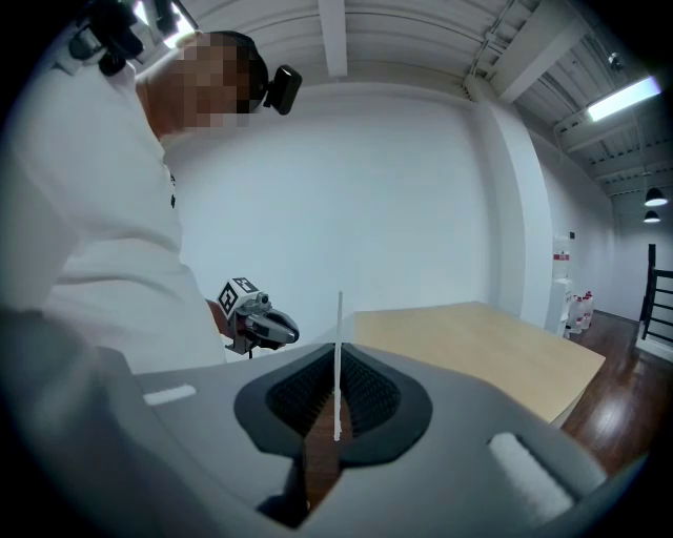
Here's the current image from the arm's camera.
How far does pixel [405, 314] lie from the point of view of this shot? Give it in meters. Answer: Roughly 1.006 meters
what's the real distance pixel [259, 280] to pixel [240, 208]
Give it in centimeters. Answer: Roughly 60.7 centimeters
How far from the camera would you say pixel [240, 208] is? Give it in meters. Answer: Roughly 1.138 meters
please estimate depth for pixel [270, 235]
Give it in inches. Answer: Roughly 44.9 inches
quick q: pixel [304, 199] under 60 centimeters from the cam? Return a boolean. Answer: False
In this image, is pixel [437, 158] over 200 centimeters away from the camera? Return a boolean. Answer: False
